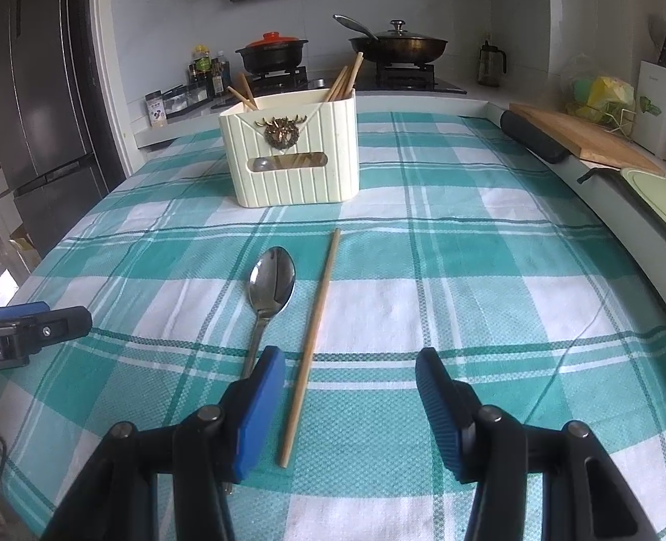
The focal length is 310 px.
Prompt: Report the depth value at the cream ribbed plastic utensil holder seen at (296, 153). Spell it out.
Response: Three hundred thirty-five millimetres

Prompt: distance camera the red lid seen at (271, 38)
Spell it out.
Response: Eight hundred nine millimetres

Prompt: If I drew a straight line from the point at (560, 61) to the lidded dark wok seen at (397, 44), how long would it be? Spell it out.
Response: Four hundred ninety-seven millimetres

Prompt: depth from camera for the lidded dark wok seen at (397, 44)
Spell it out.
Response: Seven hundred seventeen millimetres

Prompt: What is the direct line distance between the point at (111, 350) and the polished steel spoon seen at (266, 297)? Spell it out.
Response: One hundred fifty-nine millimetres

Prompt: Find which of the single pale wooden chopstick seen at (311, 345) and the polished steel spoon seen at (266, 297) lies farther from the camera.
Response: The polished steel spoon

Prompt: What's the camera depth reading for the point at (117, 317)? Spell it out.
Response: Two hundred fifty-five millimetres

